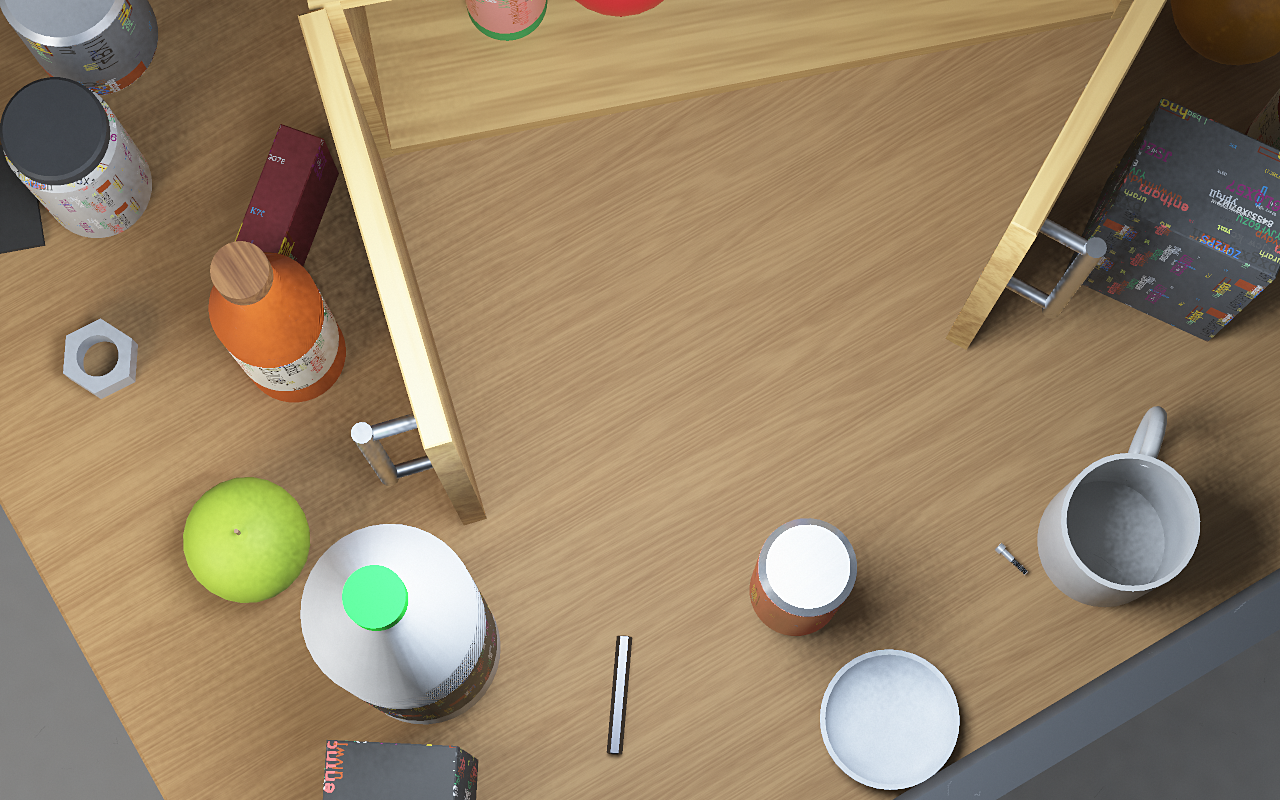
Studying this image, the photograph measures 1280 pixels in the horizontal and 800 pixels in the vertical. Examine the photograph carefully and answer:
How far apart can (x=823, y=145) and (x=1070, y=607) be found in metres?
0.309

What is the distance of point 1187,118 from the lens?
1.495 m

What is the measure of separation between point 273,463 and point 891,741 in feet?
1.291

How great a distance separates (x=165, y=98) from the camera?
1.686 meters

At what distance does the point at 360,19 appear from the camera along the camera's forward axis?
158.2 centimetres

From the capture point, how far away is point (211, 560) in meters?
1.580

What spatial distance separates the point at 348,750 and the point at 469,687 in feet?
0.342

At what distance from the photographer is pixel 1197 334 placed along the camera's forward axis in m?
1.655

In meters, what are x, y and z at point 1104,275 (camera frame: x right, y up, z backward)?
(0.268, 0.072, -1.625)

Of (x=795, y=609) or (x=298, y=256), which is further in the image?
(x=298, y=256)

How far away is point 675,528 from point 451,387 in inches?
6.13

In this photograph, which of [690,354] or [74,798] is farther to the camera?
[74,798]

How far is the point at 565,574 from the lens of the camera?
1639mm

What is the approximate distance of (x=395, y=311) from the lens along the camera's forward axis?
1354 millimetres

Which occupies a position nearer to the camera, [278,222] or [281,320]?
[281,320]

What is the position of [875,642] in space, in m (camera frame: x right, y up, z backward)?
(0.136, -0.140, -1.632)

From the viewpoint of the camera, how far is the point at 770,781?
1.619 m
